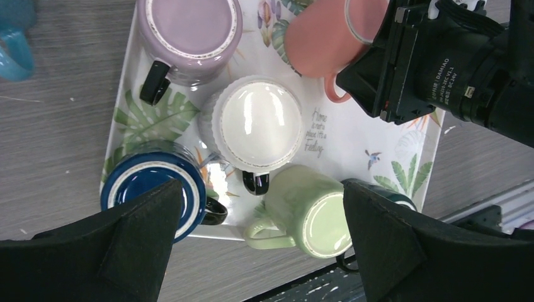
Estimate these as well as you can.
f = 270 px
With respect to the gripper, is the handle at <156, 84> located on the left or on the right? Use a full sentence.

The handle at <156, 84> is positioned to the gripper's left.

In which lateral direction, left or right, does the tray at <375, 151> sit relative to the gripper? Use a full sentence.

Horizontally, the tray is offset from the gripper to the right.

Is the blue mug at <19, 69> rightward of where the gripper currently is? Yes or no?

no

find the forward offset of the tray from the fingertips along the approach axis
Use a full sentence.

The forward offset of the tray from the gripper's fingertips along the approach axis is 176 mm.

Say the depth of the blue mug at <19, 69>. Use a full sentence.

In camera coordinates, the blue mug at <19, 69> has a depth of 188 mm.

